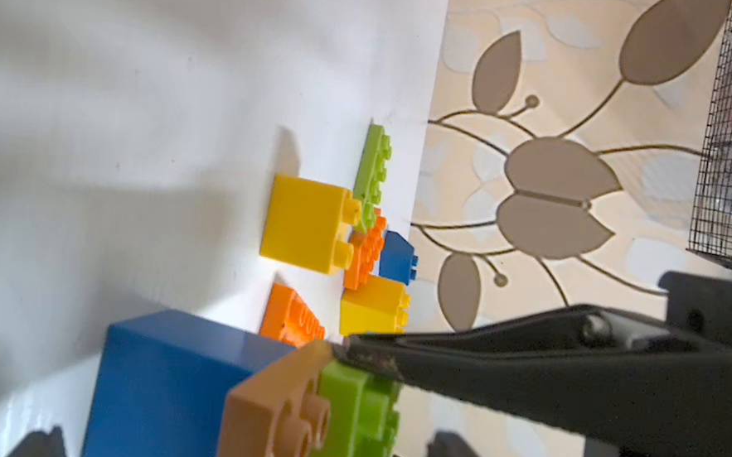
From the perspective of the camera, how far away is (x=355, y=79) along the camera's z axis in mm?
312

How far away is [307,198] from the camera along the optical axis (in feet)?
0.707

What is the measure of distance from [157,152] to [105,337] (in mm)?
43

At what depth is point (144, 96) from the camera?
118 mm

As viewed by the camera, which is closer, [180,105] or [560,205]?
[180,105]

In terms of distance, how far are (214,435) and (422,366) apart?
57 millimetres

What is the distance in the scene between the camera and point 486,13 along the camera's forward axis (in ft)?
2.604

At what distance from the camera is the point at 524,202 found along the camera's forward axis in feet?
2.670

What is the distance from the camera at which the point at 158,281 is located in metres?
0.143

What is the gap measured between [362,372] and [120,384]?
2.27 inches

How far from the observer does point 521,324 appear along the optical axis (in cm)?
17.9

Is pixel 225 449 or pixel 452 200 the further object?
pixel 452 200

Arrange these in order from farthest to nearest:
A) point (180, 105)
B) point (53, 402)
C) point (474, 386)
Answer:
point (474, 386) → point (180, 105) → point (53, 402)

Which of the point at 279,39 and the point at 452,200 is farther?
the point at 452,200

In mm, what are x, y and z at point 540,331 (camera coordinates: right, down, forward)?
(47, 26, 178)

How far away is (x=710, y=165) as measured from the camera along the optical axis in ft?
2.320

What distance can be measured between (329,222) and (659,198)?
679mm

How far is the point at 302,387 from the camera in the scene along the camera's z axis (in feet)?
0.398

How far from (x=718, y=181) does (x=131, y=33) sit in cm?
70.0

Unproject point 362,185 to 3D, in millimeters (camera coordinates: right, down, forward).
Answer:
(-5, -27, 368)

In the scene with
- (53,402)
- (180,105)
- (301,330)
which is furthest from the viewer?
(301,330)

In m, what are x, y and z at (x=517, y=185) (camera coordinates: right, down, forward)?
(0.194, -0.060, 0.813)

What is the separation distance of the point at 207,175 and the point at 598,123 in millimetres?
723
